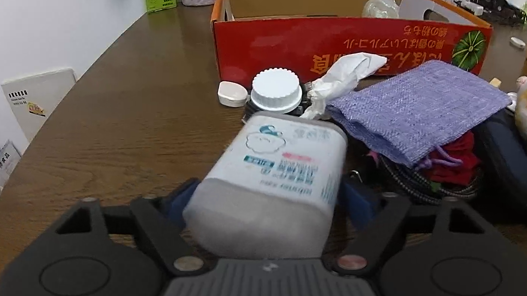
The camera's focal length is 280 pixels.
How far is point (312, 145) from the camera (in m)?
0.139
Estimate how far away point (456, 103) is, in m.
0.171
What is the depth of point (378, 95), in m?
0.193
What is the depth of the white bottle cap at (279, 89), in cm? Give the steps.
True size ≈ 3.9 cm
Endpoints: (252, 86), (301, 93)
Size in pixels = sqrt((301 - 252)^2 + (93 - 86)^2) = 49 px
Depth = focal length * true size / size in pixels = 280 * 3.9 / 49 = 22.3 cm
